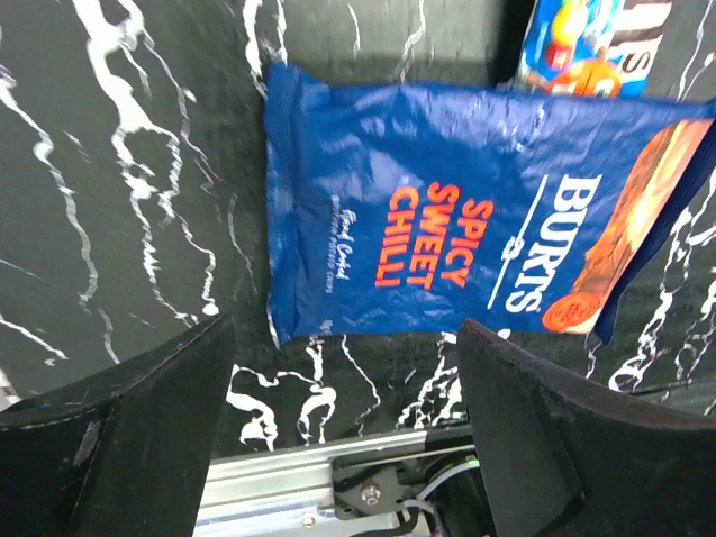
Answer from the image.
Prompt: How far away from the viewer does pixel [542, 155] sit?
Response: 174 mm

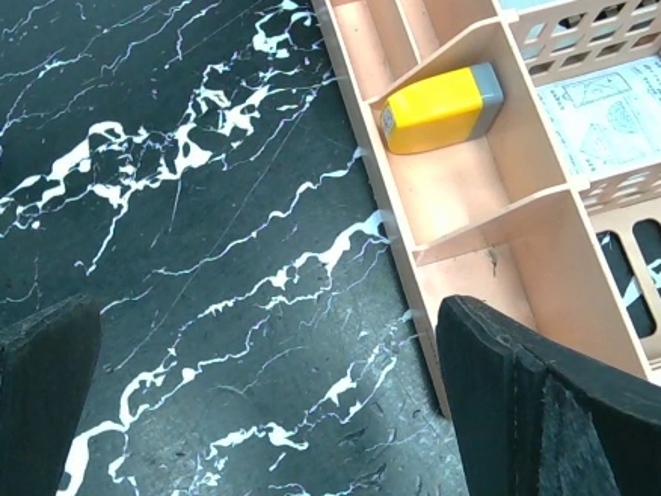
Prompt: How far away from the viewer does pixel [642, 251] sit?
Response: 324 mm

